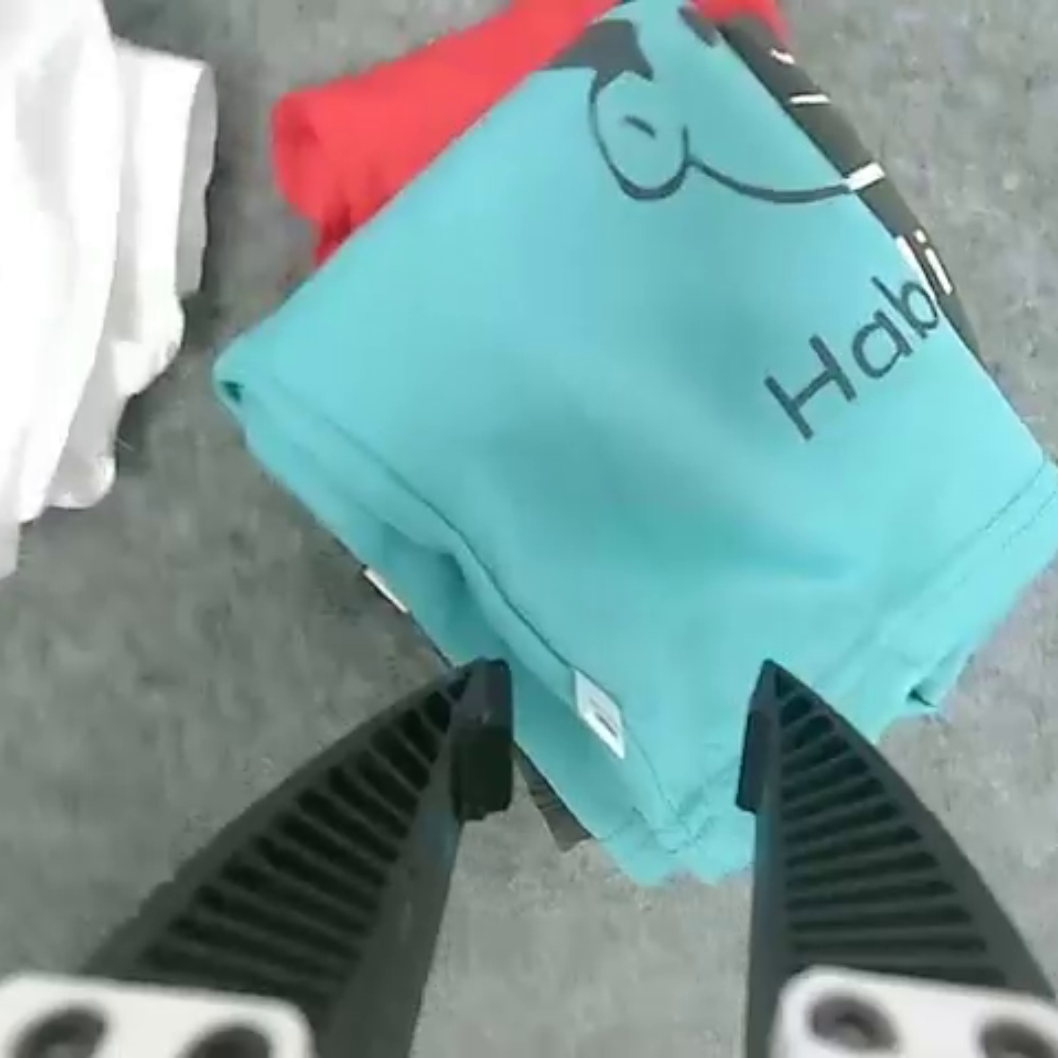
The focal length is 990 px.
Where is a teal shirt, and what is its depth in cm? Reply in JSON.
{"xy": [629, 397], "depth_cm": 19.7}
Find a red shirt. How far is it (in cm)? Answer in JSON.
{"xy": [397, 122], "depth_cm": 22.2}
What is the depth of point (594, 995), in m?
0.276
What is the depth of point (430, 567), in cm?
18.6
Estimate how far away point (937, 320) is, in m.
0.235
